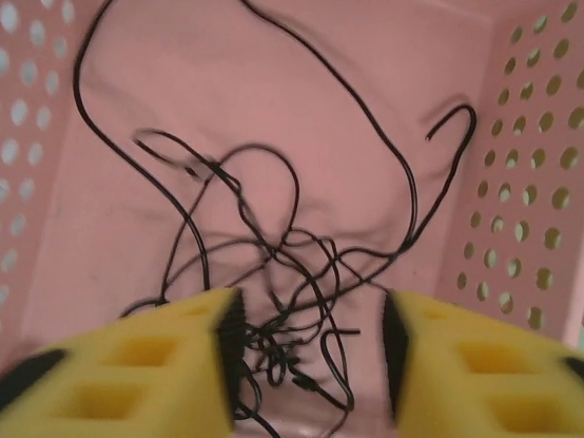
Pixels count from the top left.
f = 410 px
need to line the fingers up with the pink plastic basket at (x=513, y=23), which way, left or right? Right.
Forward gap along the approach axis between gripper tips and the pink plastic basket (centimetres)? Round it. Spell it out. Thirteen centimetres.
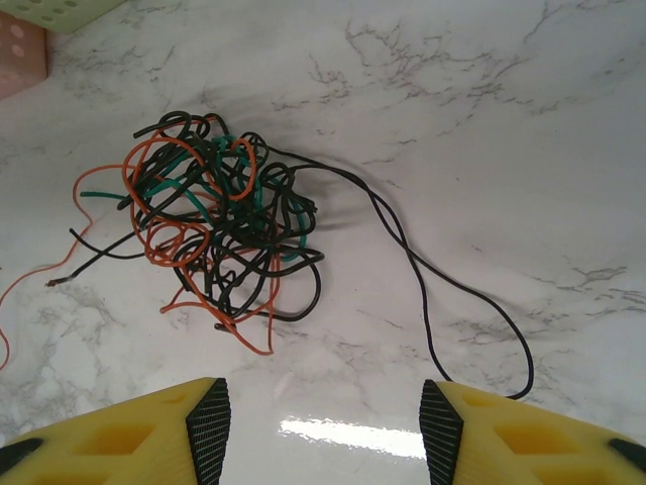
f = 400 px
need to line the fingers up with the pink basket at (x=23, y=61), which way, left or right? Left.
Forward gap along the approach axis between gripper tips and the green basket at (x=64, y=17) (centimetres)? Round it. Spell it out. Twenty-seven centimetres.
